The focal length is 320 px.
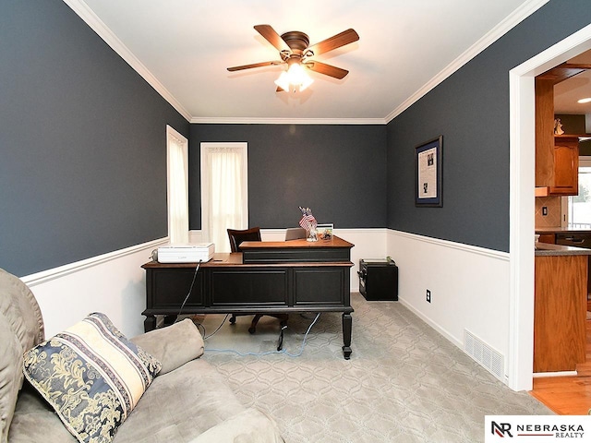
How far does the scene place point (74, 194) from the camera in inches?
81.5

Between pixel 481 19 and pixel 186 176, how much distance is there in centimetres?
392

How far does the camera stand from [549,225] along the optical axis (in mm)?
4840

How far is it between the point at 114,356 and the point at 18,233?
891 millimetres

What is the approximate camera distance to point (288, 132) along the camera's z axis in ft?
16.4

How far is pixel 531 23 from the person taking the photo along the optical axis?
84.0 inches

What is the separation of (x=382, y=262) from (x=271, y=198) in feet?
6.38

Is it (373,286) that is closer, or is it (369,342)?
(369,342)

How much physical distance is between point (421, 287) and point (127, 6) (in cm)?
382

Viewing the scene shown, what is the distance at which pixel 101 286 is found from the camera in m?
2.42

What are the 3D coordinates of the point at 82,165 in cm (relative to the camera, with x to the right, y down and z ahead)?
(-144, -38, 217)

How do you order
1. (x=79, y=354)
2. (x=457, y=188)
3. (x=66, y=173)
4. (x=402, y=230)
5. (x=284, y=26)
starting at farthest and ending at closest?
(x=402, y=230) → (x=457, y=188) → (x=284, y=26) → (x=66, y=173) → (x=79, y=354)

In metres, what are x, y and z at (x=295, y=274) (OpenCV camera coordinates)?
(0.00, 0.46, 2.75)

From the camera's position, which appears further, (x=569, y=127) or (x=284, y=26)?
(x=569, y=127)

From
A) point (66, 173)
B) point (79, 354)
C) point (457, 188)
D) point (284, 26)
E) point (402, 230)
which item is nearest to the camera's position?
point (79, 354)

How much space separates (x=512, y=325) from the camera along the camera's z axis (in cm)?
231

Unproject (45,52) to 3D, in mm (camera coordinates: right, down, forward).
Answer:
(-1418, -962, 1823)

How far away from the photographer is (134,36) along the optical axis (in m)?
2.54

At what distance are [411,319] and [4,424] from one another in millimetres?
3663

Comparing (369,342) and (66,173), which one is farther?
(369,342)

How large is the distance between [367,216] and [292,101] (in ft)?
6.96

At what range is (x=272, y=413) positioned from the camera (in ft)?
6.66

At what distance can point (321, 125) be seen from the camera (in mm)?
5008
